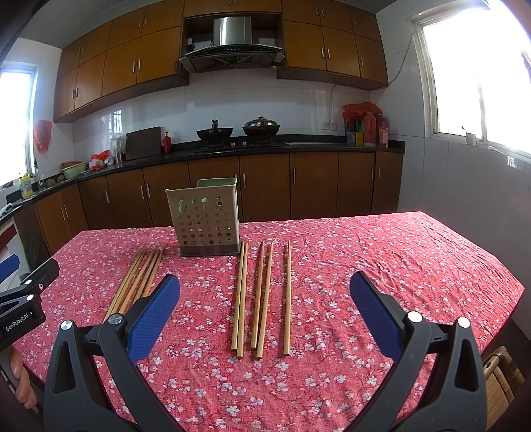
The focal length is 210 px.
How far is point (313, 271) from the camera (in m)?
0.343
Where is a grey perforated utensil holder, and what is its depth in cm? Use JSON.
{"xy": [205, 210], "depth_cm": 36.4}
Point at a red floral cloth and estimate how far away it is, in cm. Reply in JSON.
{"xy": [414, 258], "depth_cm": 34.1}
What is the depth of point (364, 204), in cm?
172.2
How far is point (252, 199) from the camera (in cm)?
156.3
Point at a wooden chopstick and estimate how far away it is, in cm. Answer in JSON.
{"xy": [268, 275], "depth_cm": 33.2}
